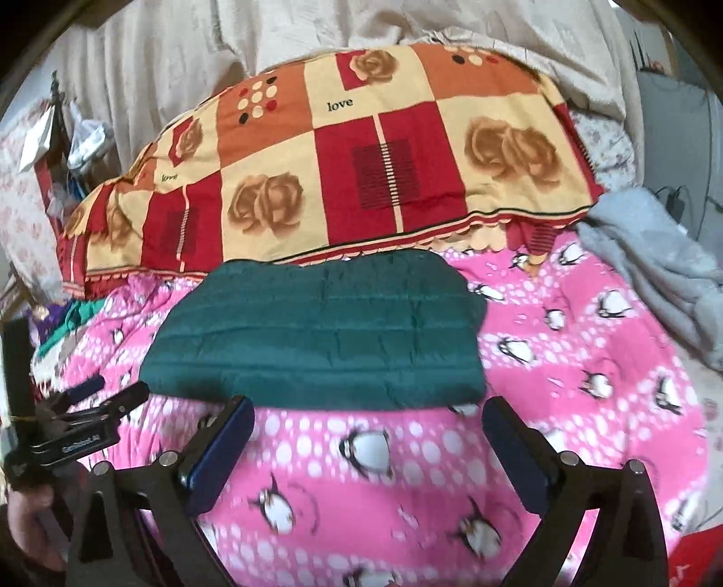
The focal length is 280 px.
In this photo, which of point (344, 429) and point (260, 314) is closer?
point (344, 429)

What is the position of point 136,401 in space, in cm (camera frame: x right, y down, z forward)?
(-17.8, 6.4, 15.8)

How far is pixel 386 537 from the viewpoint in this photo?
0.19 metres

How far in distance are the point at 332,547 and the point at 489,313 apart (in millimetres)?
358

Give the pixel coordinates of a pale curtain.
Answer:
[226,68]

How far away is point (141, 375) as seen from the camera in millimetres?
315

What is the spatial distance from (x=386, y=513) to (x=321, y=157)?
1.953 feet

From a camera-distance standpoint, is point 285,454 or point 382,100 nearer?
point 285,454

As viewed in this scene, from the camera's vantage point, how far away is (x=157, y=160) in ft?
1.87

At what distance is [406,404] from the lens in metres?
0.26

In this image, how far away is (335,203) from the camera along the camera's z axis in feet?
1.69

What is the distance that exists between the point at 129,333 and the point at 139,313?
6.2 cm

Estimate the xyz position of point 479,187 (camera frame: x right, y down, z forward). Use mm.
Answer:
(212, -245, 446)

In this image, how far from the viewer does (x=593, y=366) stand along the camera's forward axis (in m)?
0.26

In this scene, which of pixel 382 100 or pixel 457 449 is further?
pixel 382 100

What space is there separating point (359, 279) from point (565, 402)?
299 mm

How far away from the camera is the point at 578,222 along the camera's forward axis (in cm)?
35.7

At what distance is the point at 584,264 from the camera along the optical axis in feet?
1.06
